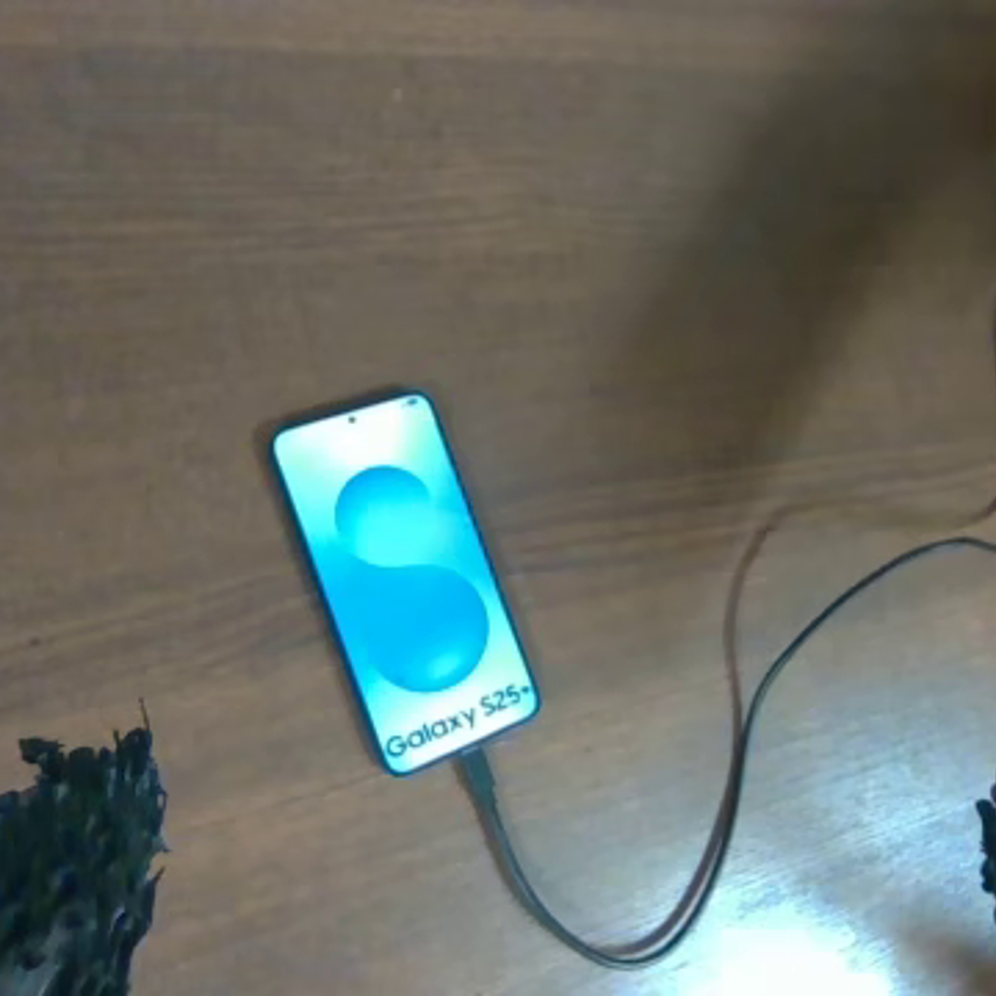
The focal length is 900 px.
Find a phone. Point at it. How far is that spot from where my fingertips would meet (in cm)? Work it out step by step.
Where the fingertips would meet: at (581, 817), depth ≈ 9.5 cm
Phone: at (363, 466), depth ≈ 39.8 cm
Forward = object depth − fingertip depth = 39.8 − 9.5 = 30.3 cm
Right of the fingertips ≈ -9.9 cm
Down from the fingertips ≈ -4.9 cm
Total distance = √(forward² + right² + down²) = √(30.3² + (-9.9)² + (-4.9)²) = 32.3 cm
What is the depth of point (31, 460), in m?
0.354
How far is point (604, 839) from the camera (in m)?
0.421
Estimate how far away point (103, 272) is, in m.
0.377
